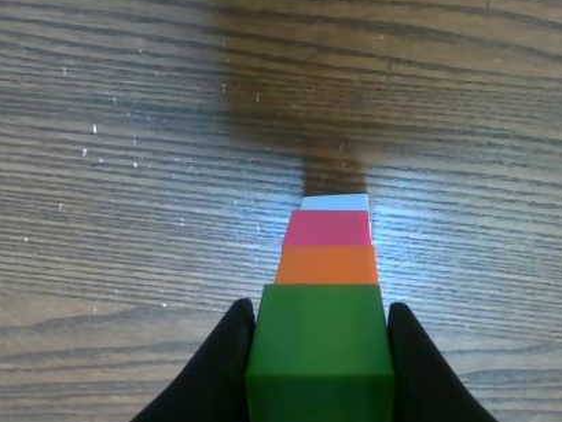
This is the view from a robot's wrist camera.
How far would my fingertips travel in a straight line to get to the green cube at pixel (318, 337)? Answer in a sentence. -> From the fingertips, the distance to the green cube at pixel (318, 337) comes to 2 centimeters.
